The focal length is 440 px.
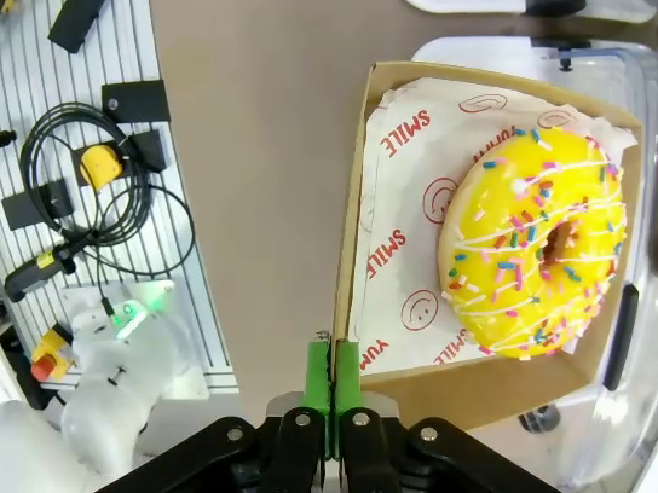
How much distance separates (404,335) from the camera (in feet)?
0.635

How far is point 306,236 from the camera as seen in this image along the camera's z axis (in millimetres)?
469

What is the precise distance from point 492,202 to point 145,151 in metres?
0.542

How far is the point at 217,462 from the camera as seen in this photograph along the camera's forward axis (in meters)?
0.088

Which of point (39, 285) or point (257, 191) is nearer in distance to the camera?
point (257, 191)

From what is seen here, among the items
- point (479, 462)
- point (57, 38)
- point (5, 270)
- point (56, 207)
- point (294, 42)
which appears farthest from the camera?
point (5, 270)

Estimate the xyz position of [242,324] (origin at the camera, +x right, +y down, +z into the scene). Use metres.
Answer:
(-0.103, 0.093, 0.513)

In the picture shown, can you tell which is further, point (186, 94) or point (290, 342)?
point (290, 342)

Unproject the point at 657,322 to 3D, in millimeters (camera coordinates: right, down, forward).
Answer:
(264, 59, 280)

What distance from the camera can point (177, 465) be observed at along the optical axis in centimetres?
8.4

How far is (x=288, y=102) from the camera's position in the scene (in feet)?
1.373

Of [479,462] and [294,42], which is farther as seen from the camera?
[294,42]

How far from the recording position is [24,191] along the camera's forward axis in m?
0.602

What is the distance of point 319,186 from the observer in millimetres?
449

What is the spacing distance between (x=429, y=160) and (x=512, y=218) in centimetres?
4.0

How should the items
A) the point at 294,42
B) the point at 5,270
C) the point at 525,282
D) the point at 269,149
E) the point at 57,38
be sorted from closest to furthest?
the point at 525,282 → the point at 294,42 → the point at 269,149 → the point at 57,38 → the point at 5,270

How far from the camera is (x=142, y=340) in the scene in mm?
614

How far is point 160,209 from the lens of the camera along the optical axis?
0.619m

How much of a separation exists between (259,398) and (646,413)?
0.468 metres

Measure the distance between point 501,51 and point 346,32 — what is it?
150 mm

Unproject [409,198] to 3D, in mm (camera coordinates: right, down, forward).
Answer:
(31, -19, 169)

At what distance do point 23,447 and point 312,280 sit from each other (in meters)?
0.359

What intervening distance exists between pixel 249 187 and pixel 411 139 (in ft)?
1.029
